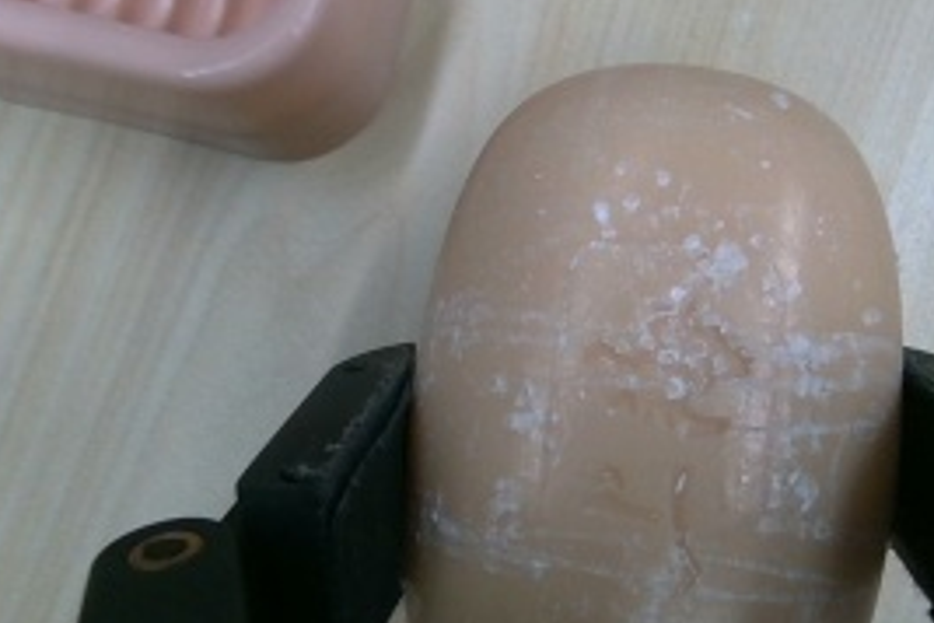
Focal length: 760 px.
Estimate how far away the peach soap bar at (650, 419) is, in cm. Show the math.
True size ≈ 5.1 cm
Endpoints: (414, 411), (896, 429)
Size in pixels = sqrt((896 - 414)^2 + (429 - 411)^2) = 482 px
Depth = focal length * true size / size in pixels = 760 * 5.1 / 482 = 8.0 cm
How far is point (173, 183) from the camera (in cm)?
14.2
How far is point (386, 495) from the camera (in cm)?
7.9
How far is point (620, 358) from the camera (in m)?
0.073
